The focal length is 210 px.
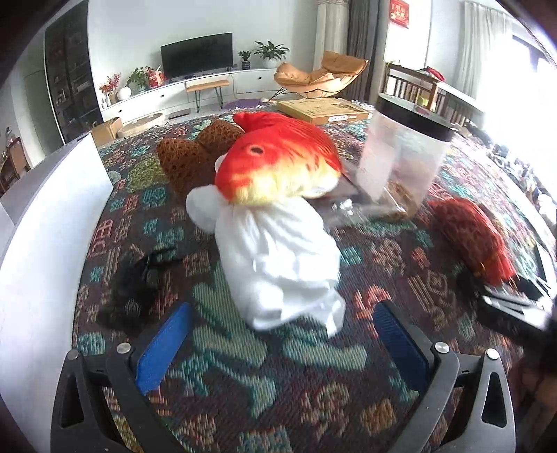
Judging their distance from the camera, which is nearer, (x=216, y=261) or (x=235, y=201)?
(x=235, y=201)

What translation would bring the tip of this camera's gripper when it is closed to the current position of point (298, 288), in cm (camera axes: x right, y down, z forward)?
(0.9, -0.9, -1.6)

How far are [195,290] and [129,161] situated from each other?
30.7 centimetres

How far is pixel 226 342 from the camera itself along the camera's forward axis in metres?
0.132

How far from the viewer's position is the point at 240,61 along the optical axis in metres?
1.895

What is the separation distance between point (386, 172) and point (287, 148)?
0.104m

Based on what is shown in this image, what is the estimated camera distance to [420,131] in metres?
0.132

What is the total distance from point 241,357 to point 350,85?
280.2 cm

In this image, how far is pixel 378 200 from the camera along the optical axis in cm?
19.7

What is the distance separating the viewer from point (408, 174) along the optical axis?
0.548 feet

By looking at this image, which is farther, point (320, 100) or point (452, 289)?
point (320, 100)

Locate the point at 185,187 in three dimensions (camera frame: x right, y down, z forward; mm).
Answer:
(-98, -52, 196)

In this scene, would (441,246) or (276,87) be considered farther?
(276,87)

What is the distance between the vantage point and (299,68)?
6.895ft

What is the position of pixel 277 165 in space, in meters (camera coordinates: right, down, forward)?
(-0.002, -0.042, 0.116)

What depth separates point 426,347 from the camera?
2.40 inches

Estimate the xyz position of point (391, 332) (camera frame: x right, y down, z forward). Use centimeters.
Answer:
(5.1, 4.4, 8.5)

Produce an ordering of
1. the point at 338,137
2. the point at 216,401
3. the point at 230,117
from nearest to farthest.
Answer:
the point at 216,401
the point at 338,137
the point at 230,117

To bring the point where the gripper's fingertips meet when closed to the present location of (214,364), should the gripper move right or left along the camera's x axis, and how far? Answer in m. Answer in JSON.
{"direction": "left", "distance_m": 0.045}

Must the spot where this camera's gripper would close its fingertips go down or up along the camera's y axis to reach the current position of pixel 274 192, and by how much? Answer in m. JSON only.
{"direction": "up", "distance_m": 0.061}

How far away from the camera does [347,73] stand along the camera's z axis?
155.5 centimetres

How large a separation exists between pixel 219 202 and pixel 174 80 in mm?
2793

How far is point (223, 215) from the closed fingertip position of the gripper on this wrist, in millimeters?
63

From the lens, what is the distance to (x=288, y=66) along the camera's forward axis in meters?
1.594

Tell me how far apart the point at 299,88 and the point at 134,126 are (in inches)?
71.78

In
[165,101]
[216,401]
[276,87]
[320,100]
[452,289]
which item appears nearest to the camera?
[216,401]

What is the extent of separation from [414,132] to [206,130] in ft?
0.714
